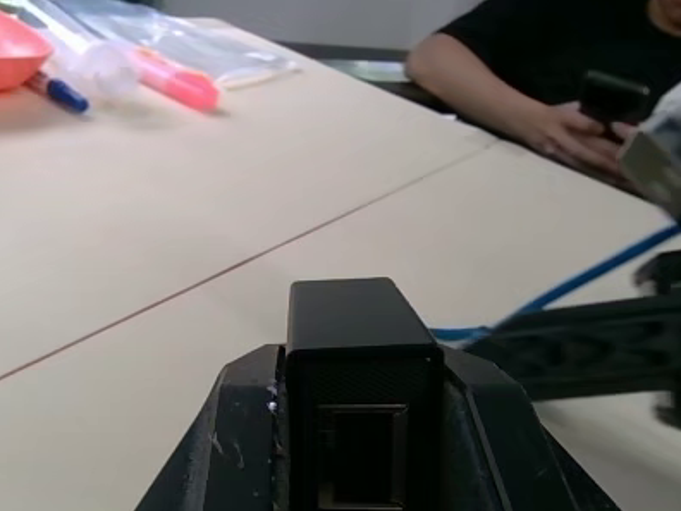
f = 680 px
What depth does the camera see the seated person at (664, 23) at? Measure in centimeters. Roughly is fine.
~96 centimeters.
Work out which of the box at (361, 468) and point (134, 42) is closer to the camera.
The box at (361, 468).
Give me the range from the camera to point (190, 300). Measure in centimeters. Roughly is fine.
~27 centimeters.
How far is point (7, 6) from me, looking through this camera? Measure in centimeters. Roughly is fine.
~54 centimeters.
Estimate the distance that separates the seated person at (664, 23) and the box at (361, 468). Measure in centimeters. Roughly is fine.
~103 centimeters.
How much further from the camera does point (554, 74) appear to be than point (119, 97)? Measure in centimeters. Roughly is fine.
~50 centimeters.
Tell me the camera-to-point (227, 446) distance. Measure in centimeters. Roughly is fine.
~6 centimeters.
